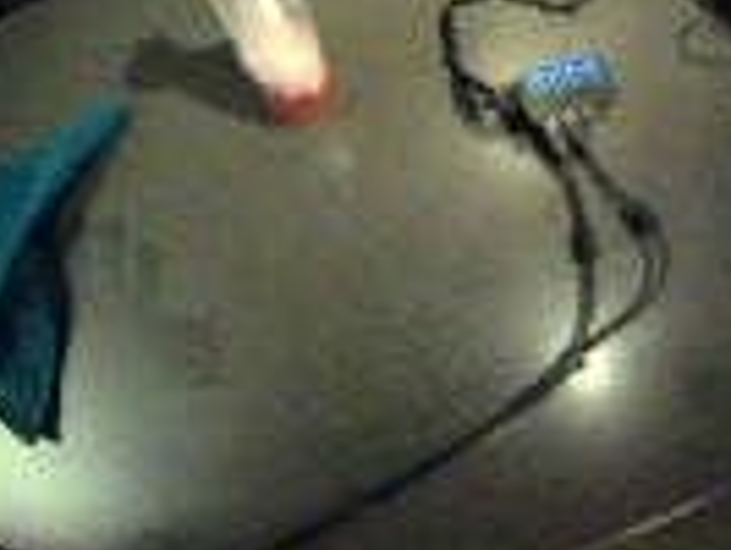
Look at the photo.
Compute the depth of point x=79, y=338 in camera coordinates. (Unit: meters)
0.33m
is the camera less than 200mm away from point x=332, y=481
no
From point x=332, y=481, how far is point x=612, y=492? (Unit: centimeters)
19cm
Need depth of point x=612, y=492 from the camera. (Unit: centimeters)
26cm
